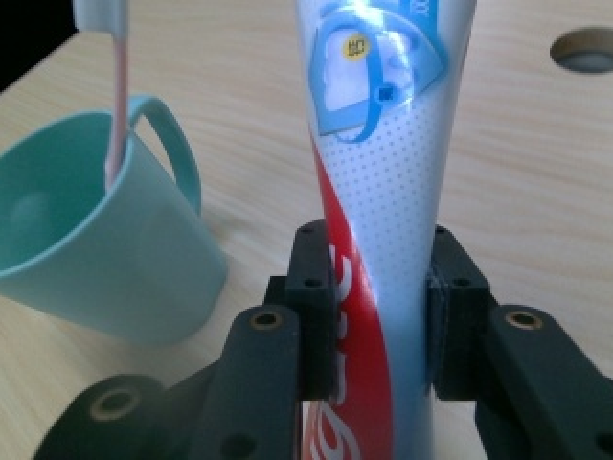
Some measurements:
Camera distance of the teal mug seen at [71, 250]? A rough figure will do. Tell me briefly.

6 inches.

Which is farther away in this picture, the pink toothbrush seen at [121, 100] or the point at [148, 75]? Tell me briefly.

The more distant is the point at [148, 75].

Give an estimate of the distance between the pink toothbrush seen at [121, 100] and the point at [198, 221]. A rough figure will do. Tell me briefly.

I get 3 inches.

